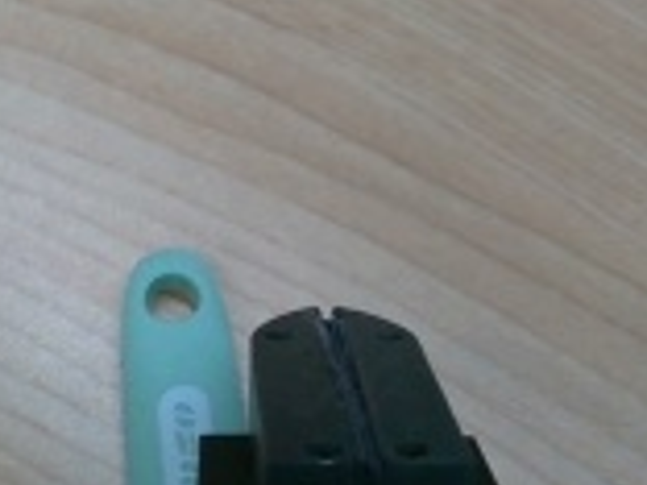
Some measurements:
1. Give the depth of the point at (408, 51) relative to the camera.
Around 16.2 cm
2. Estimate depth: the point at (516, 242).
Around 14.9 cm
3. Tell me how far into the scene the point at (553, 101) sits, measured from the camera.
Around 16.1 cm
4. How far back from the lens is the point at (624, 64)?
Around 16.7 cm
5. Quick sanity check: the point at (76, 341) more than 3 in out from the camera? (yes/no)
Yes
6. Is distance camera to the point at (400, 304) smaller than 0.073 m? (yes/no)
No
